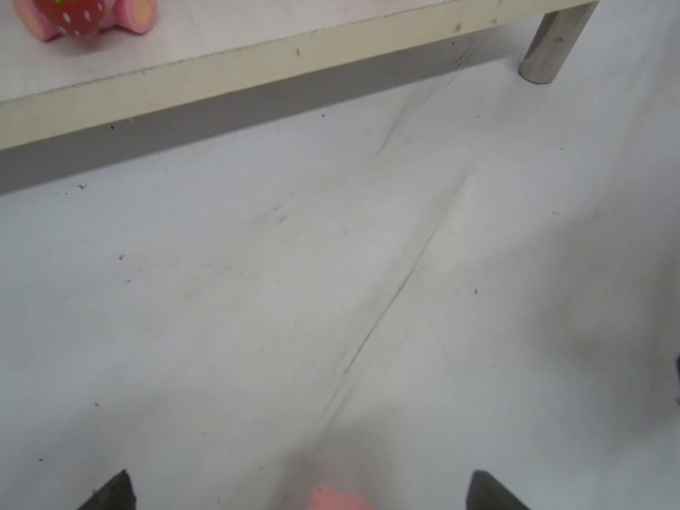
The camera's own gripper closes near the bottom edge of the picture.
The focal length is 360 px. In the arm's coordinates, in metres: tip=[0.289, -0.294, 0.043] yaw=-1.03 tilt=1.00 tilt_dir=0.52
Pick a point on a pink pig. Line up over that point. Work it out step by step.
Pink pig: pixel (129, 10)
Going straight down, the gripper lands at: (299, 498)
Error right in the picture ≈ -0.066 m
Error up in the picture ≈ 0.146 m
Picture right, in the arm's axes = (cos(yaw), sin(yaw)) = (cos(-1.03), sin(-1.03)) = (0.515, -0.857)
Picture up, in the arm's axes = (-sin(yaw), cos(yaw)) = (0.857, 0.515)
Move = error right × picture right + error up × picture up = -0.066 × (0.515, -0.857) + 0.146 × (0.857, 0.515) = (0.091, 0.132) m
New position = tip + move = (0.289, -0.294) + (0.091, 0.132) = (0.380, -0.162) m
Distance to move = √(0.091² + 0.132²) = 0.160 m
Lined up already (within 0.02 m)? 0.160 ≥ 0.02, so no
